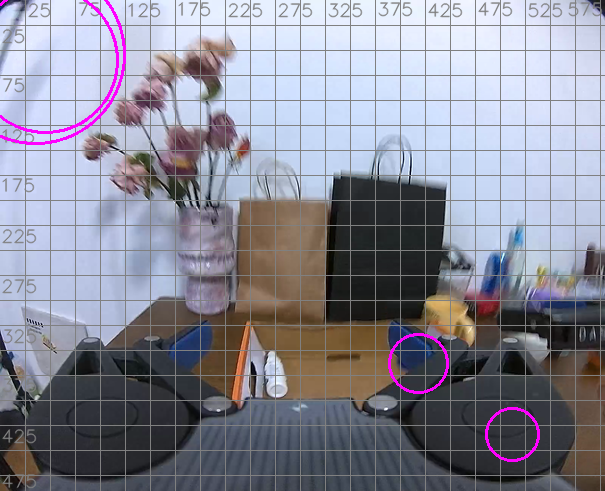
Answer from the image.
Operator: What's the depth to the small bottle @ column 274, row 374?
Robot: 37.5 centimeters.
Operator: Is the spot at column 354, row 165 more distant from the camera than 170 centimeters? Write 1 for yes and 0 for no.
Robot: 0
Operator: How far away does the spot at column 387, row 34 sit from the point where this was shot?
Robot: 58.9 centimeters.
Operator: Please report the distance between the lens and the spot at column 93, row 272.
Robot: 70.2 centimeters.
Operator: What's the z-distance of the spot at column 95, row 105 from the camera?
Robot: 59.9 centimeters.
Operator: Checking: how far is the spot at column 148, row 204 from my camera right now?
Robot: 67.2 centimeters.
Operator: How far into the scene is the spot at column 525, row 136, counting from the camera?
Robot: 64.7 centimeters.
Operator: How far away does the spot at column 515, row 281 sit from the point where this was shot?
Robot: 67.5 centimeters.
